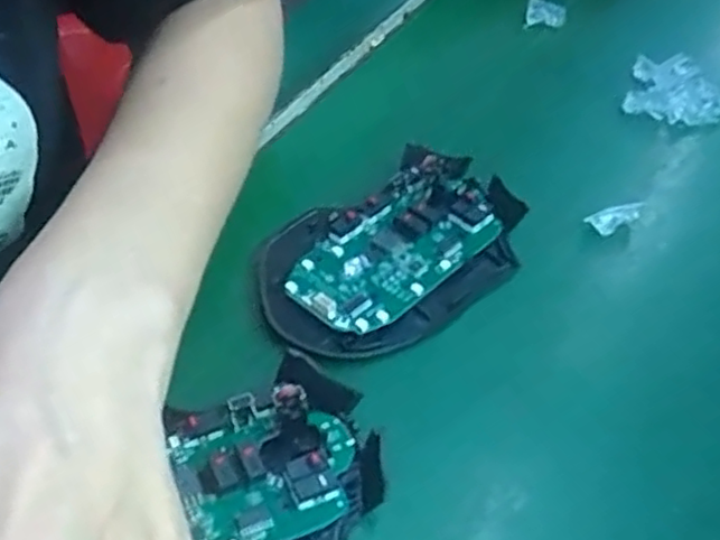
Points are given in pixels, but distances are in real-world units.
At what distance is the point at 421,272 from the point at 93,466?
159 mm

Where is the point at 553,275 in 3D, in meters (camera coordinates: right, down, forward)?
(0.128, 0.004, 0.520)

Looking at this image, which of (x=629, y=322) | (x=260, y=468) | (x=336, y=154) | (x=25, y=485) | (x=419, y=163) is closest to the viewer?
(x=25, y=485)

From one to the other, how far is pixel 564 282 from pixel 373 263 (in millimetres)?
268

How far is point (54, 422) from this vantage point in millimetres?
151

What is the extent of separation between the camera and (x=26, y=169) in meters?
0.217

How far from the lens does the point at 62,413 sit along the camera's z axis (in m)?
0.153

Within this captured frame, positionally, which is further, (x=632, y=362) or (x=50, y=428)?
(x=632, y=362)

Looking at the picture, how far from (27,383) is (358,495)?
0.353 feet

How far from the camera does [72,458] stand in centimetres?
14.9

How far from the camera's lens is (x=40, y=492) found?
0.471 ft

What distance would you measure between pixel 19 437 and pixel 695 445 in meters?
0.495

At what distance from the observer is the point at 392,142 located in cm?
61.1

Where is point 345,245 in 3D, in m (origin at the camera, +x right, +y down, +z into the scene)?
(-0.006, -0.009, 0.291)

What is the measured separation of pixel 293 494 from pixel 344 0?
1.418 ft

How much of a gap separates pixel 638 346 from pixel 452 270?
0.272m

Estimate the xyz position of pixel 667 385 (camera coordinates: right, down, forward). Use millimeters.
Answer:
(199, 77, 514)

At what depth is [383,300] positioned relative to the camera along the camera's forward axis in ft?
0.887

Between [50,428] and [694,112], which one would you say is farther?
[694,112]

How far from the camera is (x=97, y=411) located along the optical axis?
0.158m

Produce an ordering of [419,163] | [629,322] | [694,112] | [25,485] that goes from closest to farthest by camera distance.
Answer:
[25,485], [419,163], [694,112], [629,322]

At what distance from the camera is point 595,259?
484 mm

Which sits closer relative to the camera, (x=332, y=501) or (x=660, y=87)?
(x=332, y=501)
